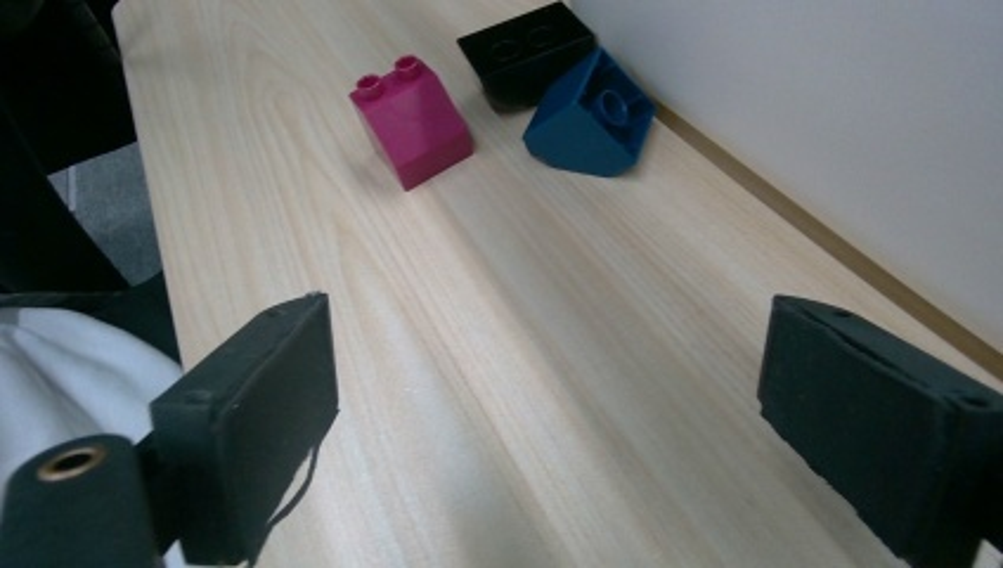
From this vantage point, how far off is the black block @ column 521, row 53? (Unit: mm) 202 millimetres
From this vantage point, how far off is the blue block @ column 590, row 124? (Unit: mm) 171 millimetres
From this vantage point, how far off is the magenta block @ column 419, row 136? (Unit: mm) 191 millimetres
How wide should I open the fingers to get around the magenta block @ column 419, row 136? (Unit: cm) 3.3 centimetres
